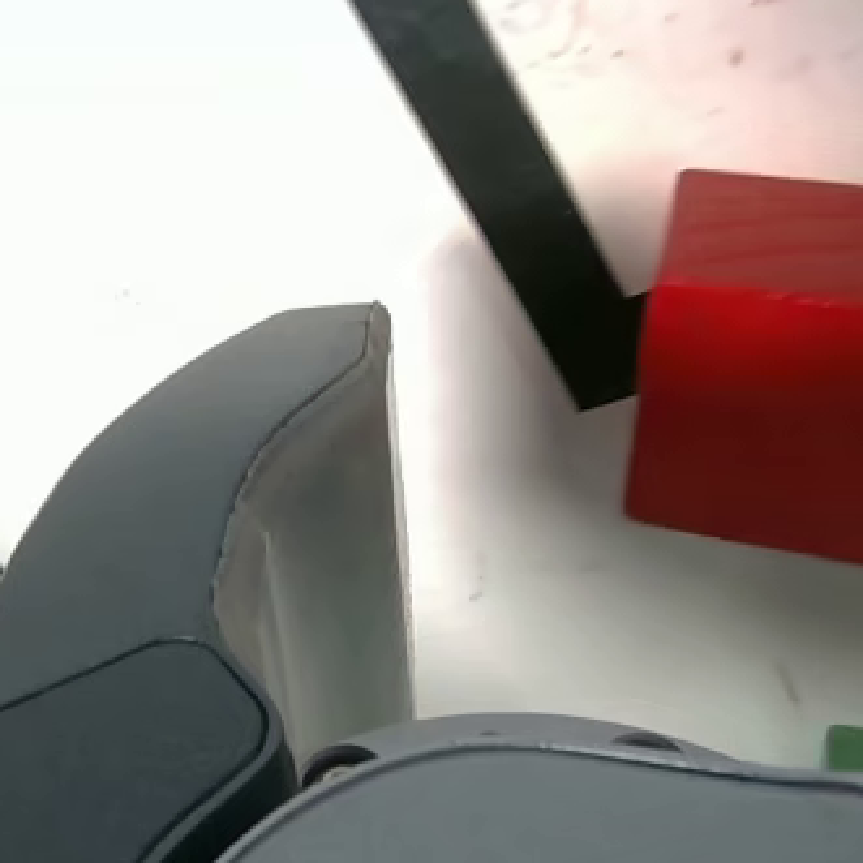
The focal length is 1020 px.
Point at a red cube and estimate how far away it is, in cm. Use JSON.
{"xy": [817, 314], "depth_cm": 12.1}
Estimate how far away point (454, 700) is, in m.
0.247
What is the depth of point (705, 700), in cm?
22.1
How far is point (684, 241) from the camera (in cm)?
13.6
